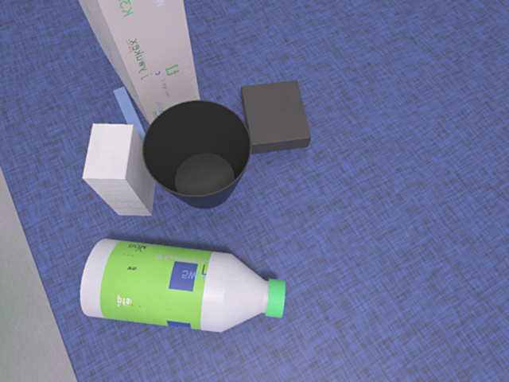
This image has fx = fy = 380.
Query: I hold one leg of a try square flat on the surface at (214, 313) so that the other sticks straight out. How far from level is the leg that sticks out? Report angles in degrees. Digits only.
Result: 51
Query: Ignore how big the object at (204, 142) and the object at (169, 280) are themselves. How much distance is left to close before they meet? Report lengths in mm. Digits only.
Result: 39
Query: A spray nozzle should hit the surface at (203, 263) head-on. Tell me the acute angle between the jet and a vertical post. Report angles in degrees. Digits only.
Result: 33
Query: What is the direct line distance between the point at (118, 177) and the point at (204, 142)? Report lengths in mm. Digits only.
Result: 114
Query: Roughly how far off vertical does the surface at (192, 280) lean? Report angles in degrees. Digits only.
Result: 86
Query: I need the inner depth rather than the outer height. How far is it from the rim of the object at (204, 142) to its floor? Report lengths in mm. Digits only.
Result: 71
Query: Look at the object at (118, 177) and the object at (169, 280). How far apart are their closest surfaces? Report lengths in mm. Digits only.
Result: 32
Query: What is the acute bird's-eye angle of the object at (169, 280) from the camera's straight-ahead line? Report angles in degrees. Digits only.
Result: 88
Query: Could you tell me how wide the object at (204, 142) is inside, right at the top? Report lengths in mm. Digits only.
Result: 89
